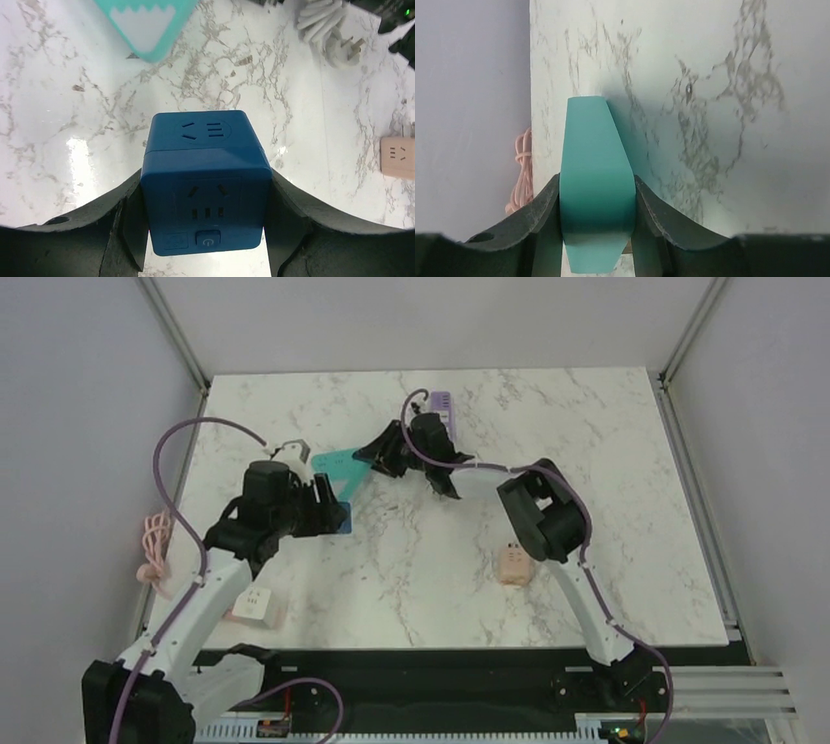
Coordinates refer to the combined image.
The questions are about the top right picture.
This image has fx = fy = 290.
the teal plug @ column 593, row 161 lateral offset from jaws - Left 0.2 centimeters.
